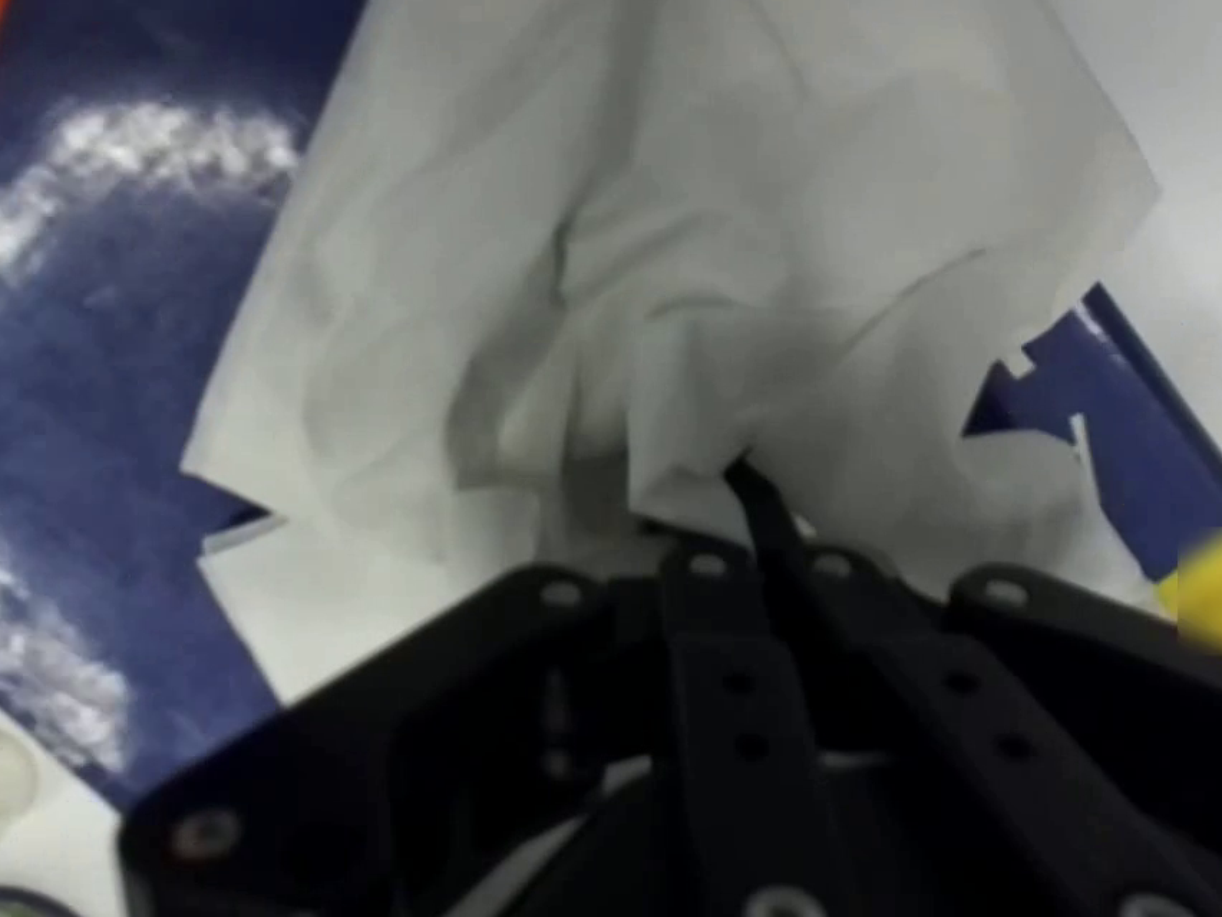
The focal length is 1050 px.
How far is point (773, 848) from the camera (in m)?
0.07
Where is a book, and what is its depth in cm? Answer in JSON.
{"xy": [91, 356], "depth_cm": 15.5}
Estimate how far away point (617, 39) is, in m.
0.15
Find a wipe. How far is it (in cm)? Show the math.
Pixel: (704, 187)
Edge pixels: (286, 204), (1119, 248)
Size in the image = √((1119 - 286)² + (248 - 204)²) = 834 px
Physical size ≈ 12.0 cm
Depth = focal length × physical size / size in the image = 1050 × 12.0 / 834 = 15.1 cm
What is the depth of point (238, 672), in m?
0.17
